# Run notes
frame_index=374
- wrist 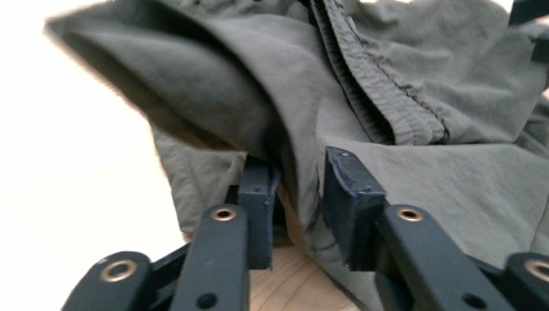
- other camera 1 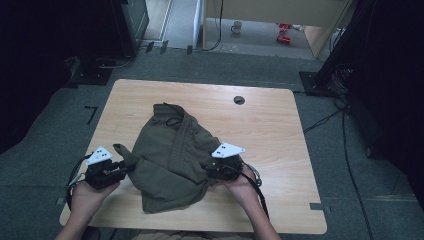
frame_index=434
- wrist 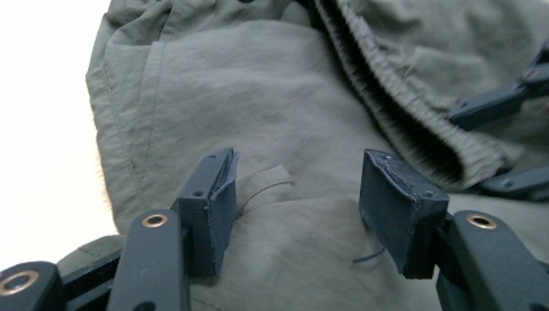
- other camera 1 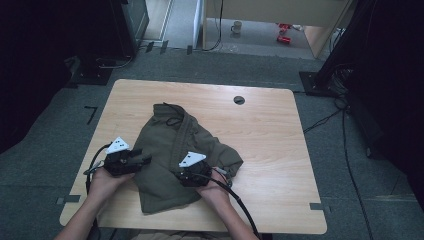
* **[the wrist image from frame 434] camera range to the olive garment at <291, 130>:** 6.0 in
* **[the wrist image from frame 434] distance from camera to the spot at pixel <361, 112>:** 7.1 in
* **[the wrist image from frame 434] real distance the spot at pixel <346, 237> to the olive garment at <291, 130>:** 2.9 in
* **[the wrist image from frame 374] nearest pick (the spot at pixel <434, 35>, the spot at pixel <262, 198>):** the spot at pixel <262, 198>
